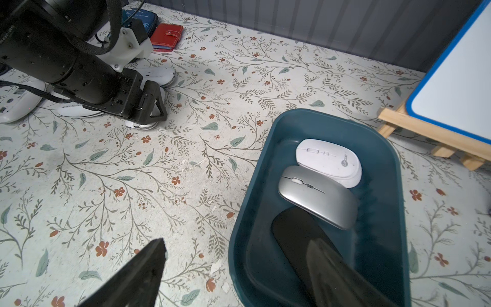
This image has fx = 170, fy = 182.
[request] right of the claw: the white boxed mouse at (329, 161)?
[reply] yes
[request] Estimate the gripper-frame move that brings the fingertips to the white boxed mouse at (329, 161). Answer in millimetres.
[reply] 135 millimetres to the right, 41 millimetres down and 162 millimetres forward
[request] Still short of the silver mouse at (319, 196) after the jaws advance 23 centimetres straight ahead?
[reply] no
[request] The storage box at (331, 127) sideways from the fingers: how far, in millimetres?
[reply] 142 millimetres to the right
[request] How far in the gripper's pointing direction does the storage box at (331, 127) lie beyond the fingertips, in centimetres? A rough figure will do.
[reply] approximately 19 centimetres
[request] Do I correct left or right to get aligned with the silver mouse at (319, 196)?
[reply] right
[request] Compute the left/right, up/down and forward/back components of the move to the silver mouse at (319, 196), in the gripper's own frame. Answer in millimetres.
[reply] 109 millimetres to the right, 69 millimetres down and 123 millimetres forward
